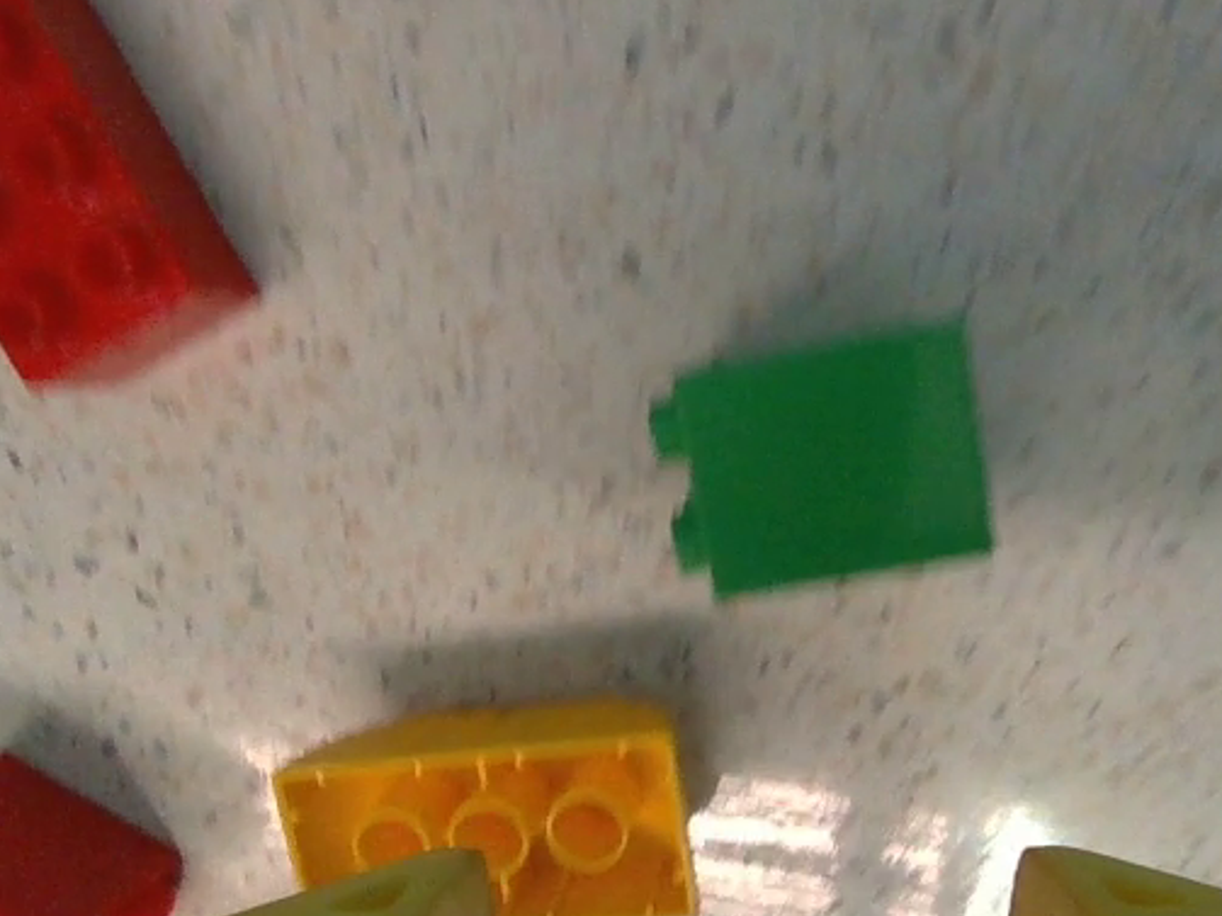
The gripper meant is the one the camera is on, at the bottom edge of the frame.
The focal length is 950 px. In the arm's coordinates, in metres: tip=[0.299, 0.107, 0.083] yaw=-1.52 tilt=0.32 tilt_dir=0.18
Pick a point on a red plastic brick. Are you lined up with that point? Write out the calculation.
Red plastic brick: pixel (78, 171)
Spot straight below the gripper: (766, 686)
Offset right in the image ≈ -0.098 m
Offset up in the image ≈ 0.082 m
Image right, in the arm's axes = (cos(yaw), sin(yaw)) = (cos(-1.52), sin(-1.52)) = (0.051, -0.999)
Image up, in the arm's axes = (-sin(yaw), cos(yaw)) = (0.999, 0.051)
Move = offset right × image right + offset up × image up = -0.098 × (0.051, -0.999) + 0.082 × (0.999, 0.051) = (0.077, 0.102) m
Goal = tip + move = (0.299, 0.107) + (0.077, 0.102) = (0.376, 0.209) m
Distance to move = √(0.077² + 0.102²) = 0.128 m
Lined up (within 0.02 m)? 0.128 ≥ 0.02, so no
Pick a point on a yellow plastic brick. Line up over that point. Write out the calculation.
Yellow plastic brick: pixel (487, 815)
Spot straight below the gripper: (766, 686)
Offset right in the image ≈ -0.045 m
Offset up in the image ≈ -0.017 m
Image right, in the arm's axes = (cos(yaw), sin(yaw)) = (cos(-1.52), sin(-1.52)) = (0.051, -0.999)
Image up, in the arm's axes = (-sin(yaw), cos(yaw)) = (0.999, 0.051)
Move = offset right × image right + offset up × image up = -0.045 × (0.051, -0.999) + (-0.017) × (0.999, 0.051) = (-0.019, 0.044) m
Goal = tip + move = (0.299, 0.107) + (-0.019, 0.044) = (0.280, 0.151) m
Distance to move = √((-0.019)² + 0.044²) = 0.048 m
Lined up before moving (within 0.02 m)? 0.048 ≥ 0.02, so no
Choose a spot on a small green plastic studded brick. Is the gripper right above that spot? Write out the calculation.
Small green plastic studded brick: pixel (829, 458)
Spot straight below the gripper: (766, 686)
Offset right in the image ≈ 0.009 m
Offset up in the image ≈ 0.041 m
Image right, in the arm's axes = (cos(yaw), sin(yaw)) = (cos(-1.52), sin(-1.52)) = (0.051, -0.999)
Image up, in the arm's axes = (-sin(yaw), cos(yaw)) = (0.999, 0.051)
Move = offset right × image right + offset up × image up = 0.009 × (0.051, -0.999) + 0.041 × (0.999, 0.051) = (0.041, -0.007) m
Goal = tip + move = (0.299, 0.107) + (0.041, -0.007) = (0.340, 0.100) m
Distance to move = √(0.041² + (-0.007)²) = 0.042 m
Lined up (within 0.02 m)? 0.042 ≥ 0.02, so no
